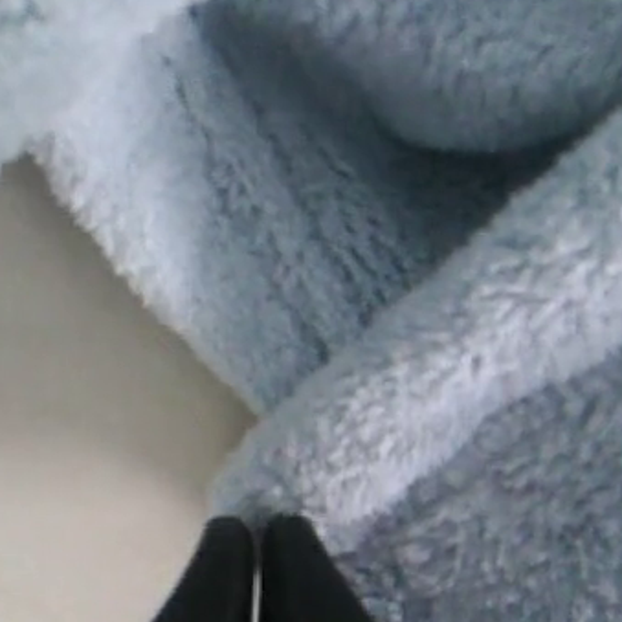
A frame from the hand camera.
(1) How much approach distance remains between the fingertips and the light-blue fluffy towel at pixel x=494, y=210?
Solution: Approximately 1.3 cm.
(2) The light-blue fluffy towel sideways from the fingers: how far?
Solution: It comes to 3.0 cm to the right.
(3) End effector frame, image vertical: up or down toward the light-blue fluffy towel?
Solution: Up, in its own frame.
